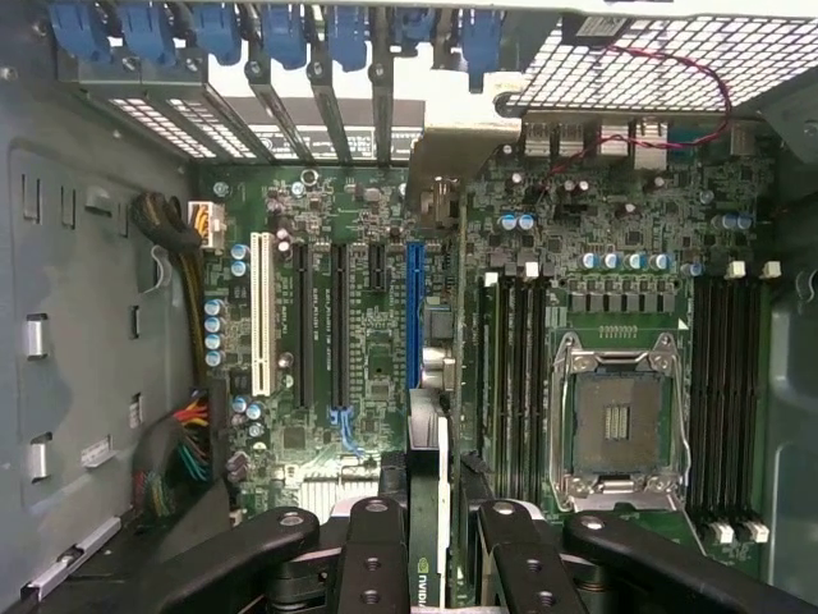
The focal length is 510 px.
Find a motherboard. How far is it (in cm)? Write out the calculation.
Pixel: (564, 310)
Edges: (209, 352), (759, 363)
Apparent span = sqrt((759 - 209)^2 + (363 - 352)^2) = 550 px
Real span: about 30.6 cm
Distance = focal length * real span / apparent span = 510 * 30.6 / 550 = 28.4 cm
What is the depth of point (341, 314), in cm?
27.7
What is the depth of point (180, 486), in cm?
23.2
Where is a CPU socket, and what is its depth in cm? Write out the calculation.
Pixel: (617, 441)
Edges: (617, 349), (620, 503)
Apparent span = sqrt((620 - 617)^2 + (503 - 349)^2) = 154 px
Real span: about 8.6 cm
Distance = focal length * real span / apparent span = 510 * 8.6 / 154 = 28.5 cm
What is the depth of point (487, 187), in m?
0.278
